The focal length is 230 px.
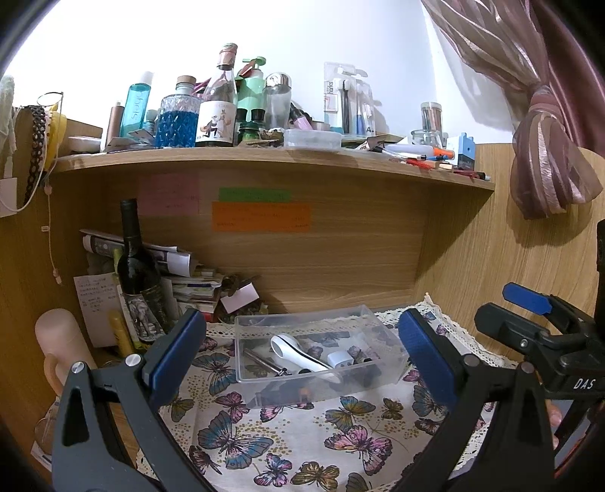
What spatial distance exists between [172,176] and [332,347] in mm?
473

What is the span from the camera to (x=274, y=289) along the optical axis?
52.5cm

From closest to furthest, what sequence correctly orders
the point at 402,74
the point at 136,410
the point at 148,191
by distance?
1. the point at 136,410
2. the point at 148,191
3. the point at 402,74

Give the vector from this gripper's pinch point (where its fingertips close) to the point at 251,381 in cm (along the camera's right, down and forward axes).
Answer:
(-6.4, 13.5, 11.8)

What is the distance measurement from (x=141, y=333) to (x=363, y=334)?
41.7 centimetres

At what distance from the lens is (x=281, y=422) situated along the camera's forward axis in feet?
0.823

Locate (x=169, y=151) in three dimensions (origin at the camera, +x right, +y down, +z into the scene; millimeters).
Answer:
(-150, -105, 216)

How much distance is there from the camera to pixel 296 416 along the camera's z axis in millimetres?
262

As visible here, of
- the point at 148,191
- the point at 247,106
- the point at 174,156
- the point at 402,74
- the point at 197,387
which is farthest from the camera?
the point at 402,74

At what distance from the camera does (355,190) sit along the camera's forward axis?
19.75 inches

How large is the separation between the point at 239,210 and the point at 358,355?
37.3 centimetres

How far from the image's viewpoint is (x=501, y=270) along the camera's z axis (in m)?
0.319

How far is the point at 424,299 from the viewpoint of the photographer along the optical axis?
0.534 meters

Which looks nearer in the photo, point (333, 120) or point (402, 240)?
point (333, 120)

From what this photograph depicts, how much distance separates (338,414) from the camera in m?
0.268

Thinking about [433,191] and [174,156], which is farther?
[433,191]

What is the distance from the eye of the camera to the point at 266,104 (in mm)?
325

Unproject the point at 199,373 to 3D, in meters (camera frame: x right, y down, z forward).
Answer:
(-0.170, 0.213, 0.314)

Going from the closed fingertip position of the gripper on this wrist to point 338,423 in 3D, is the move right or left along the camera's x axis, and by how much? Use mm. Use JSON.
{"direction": "right", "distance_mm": 51}

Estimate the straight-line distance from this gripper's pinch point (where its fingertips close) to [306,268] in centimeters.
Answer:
39.8

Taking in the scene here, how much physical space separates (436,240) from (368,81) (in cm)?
43.0

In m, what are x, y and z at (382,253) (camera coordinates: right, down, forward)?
(0.200, 0.021, 0.560)

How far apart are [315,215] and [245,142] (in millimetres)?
272

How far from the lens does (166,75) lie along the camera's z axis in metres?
0.348

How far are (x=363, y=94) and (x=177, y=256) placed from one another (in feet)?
1.587

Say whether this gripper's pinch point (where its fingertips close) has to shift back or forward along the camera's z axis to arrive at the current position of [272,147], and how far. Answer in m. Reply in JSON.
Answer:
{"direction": "forward", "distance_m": 0.116}

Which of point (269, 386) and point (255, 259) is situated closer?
point (269, 386)
